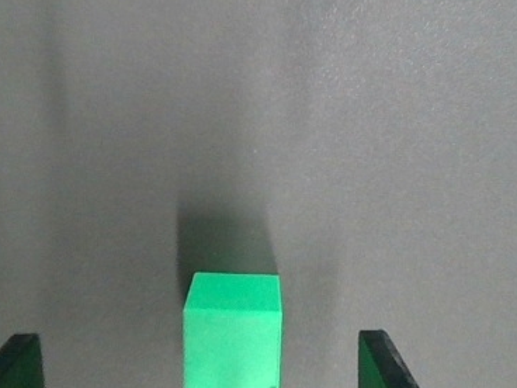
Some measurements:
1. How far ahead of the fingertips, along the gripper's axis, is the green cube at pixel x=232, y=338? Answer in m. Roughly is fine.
0.03 m.
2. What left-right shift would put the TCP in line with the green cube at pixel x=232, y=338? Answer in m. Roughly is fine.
Right 0.01 m.
